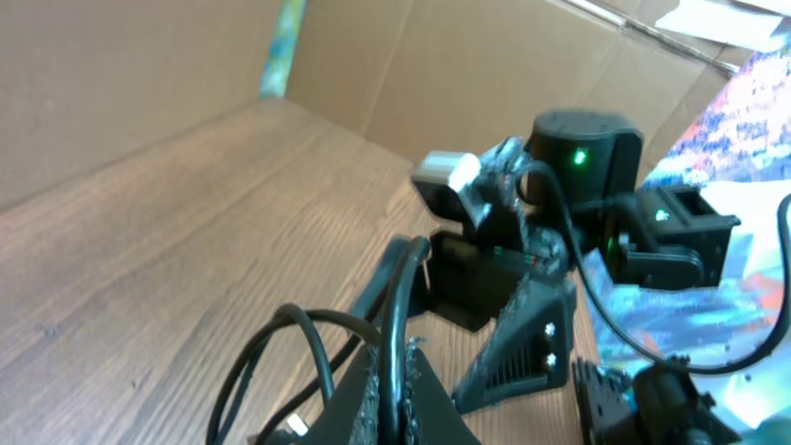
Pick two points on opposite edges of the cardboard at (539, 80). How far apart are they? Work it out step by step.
True size ≈ 88.2 cm
Opposite edges: (289, 79), (724, 81)
Size in pixels = sqrt((724 - 289)^2 + (81 - 79)^2) = 435 px
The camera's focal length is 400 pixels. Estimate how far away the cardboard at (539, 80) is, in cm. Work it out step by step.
Depth = focal length * true size / size in pixels = 400 * 88.2 / 435 = 81.1 cm
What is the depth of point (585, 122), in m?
0.28
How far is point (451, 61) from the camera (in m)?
0.83
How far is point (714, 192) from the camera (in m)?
0.30
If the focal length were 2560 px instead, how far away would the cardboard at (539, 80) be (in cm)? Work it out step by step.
Depth = focal length * true size / size in pixels = 2560 * 88.2 / 435 = 519.1 cm
